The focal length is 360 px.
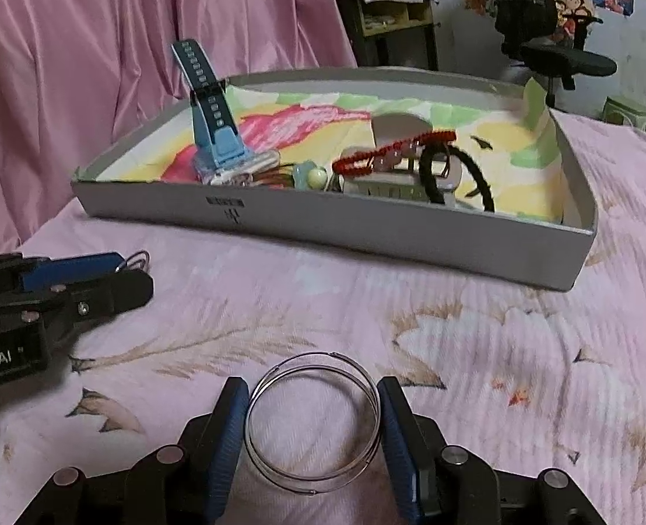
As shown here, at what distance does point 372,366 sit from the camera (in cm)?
13.7

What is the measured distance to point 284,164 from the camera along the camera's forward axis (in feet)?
0.862

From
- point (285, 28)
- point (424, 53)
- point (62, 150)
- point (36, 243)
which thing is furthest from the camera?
point (424, 53)

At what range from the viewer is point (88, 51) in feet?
1.486

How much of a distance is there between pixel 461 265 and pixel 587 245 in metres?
0.065

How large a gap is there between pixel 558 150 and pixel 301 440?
0.834 feet

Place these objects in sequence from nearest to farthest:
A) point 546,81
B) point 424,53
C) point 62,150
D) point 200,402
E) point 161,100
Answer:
point 200,402, point 62,150, point 161,100, point 546,81, point 424,53

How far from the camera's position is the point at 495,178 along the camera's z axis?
0.232 metres

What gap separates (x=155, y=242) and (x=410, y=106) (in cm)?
28.3

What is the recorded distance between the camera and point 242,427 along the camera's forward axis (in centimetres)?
10.6

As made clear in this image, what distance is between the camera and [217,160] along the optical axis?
0.803 ft

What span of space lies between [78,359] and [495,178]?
11.11 inches

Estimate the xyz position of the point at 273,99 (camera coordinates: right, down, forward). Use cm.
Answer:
(-5.7, -19.9, 40.0)

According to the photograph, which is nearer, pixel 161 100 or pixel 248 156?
pixel 248 156

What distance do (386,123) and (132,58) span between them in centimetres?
57.6

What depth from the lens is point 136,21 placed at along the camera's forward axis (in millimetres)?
641

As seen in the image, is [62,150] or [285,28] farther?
[285,28]

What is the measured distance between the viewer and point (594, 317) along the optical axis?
0.136 metres

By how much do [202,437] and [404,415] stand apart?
0.183ft

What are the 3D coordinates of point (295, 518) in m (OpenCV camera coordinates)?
(-0.008, 0.082, 0.094)

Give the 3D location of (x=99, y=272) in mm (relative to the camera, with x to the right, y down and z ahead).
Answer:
(-123, 3, 170)

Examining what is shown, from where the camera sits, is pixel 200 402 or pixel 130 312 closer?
pixel 200 402

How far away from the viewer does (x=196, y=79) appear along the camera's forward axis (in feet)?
0.692
